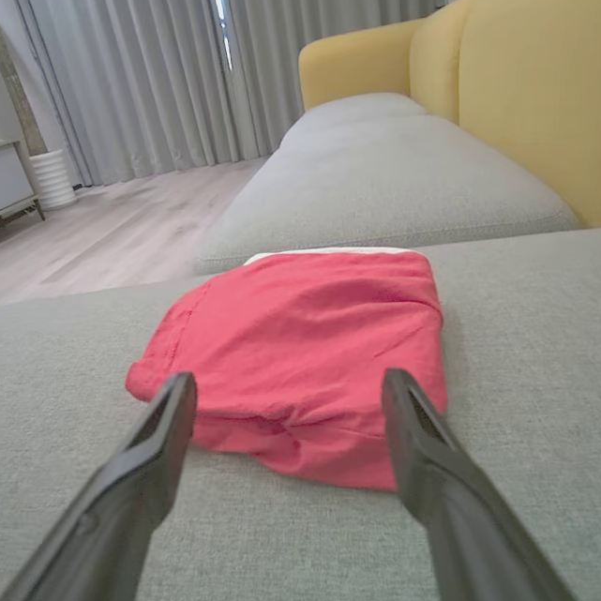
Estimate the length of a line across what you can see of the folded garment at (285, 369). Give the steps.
Real size ≈ 16.6 cm
Endpoints: (129, 369), (443, 369)
Size in pixels = 443 - 129 = 314 px
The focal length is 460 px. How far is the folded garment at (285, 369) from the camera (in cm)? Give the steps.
Distance = focal length · real size / size in pixels = 460 · 16.6 / 314 = 24.3 cm
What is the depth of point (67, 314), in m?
0.443
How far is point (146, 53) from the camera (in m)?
3.382
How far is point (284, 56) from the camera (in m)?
3.284
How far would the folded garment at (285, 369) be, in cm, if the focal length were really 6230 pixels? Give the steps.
Distance = focal length · real size / size in pixels = 6230 · 16.6 / 314 = 329.4 cm
